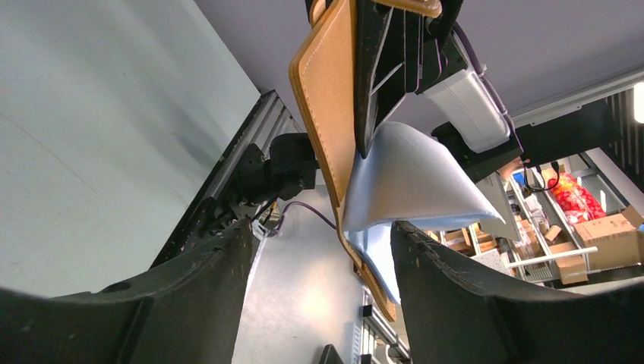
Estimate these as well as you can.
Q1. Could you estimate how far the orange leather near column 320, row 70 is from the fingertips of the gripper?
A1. About 0.068 m.

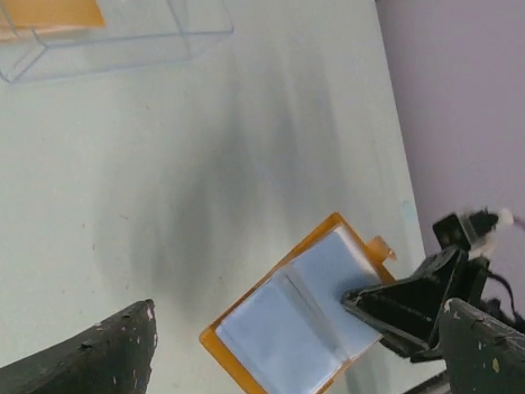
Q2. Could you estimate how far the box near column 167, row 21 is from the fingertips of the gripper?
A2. About 0.417 m.

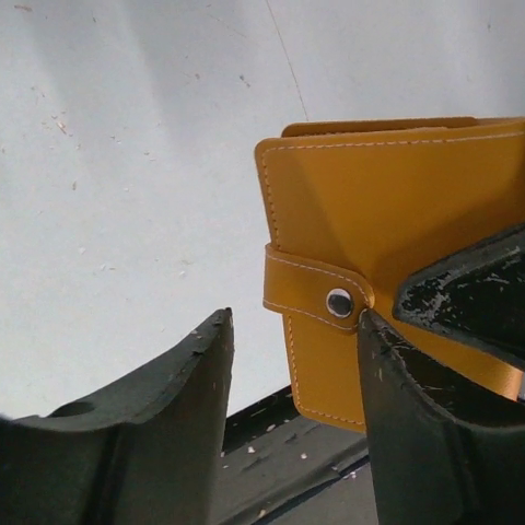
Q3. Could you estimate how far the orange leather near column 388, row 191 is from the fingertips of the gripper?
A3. About 0.051 m.

